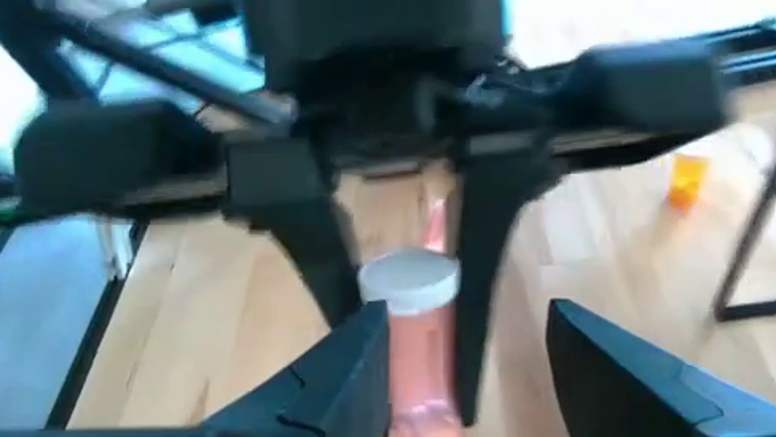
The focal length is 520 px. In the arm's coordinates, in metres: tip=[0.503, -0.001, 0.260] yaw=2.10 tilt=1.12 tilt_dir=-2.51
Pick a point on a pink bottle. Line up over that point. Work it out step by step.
Pink bottle: at (421, 350)
Where the gripper would land: below the picture
Gap right in the picture ≈ -0.018 m
Gap up in the picture ≈ 0.011 m
Picture right, in the arm's axes = (cos(yaw), sin(yaw)) = (cos(2.10), sin(2.10)) = (-0.505, 0.863)
Picture up, in the arm's axes = (-sin(yaw), cos(yaw)) = (-0.863, -0.505)
Move = gap right × picture right + gap up × picture up = -0.018 × (-0.505, 0.863) + 0.011 × (-0.863, -0.505) = (0.000, -0.021) m
Target = tip + move = (0.503, -0.001) + (0.000, -0.021) = (0.503, -0.022) m
Length of the move = √(0.000² + (-0.021)²) = 0.021 m
Lined up already (within 0.02 m)? 0.021 ≥ 0.02, so no
